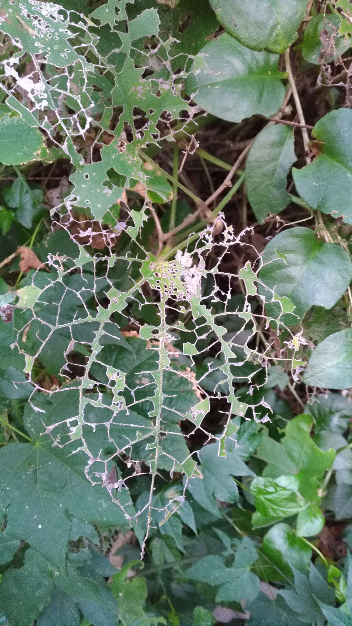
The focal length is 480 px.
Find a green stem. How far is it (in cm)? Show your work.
Location: (201, 223)
Opposite edges: (163, 260), (244, 175)
Apparent size = sqrt((244 - 163)^2 + (260 - 175)^2) = 117 px
Real size: about 7.5 cm
Depth = focal length * real size / apparent size = 480 * 7.5 / 117 = 30.8 cm
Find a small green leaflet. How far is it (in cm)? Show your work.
Location: (229, 576)
Opposite edges: (185, 576), (254, 574)
Apparent size = sqrt((254 - 185)^2 + (576 - 574)^2) = 69 px
Real size: about 5.0 cm
Depth = focal length * real size / apparent size = 480 * 5.0 / 69 = 34.8 cm
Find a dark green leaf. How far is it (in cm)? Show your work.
Location: (269, 170)
Opposite edges: (260, 223), (278, 124)
Apparent size = sqrt((278 - 260)^2 + (223 - 124)^2) = 101 px
Real size: about 5.8 cm
Depth = focal length * real size / apparent size = 480 * 5.8 / 101 = 27.6 cm
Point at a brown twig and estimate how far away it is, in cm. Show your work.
Location: (297, 104)
Opposite edges: (286, 49), (310, 161)
Apparent size = sqrt((310 - 286)^2 + (161 - 49)^2) = 115 px
Real size: about 6.8 cm
Depth = focal length * real size / apparent size = 480 * 6.8 / 115 = 28.4 cm
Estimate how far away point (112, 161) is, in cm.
27.2
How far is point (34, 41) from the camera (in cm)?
24.7
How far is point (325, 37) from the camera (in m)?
0.268
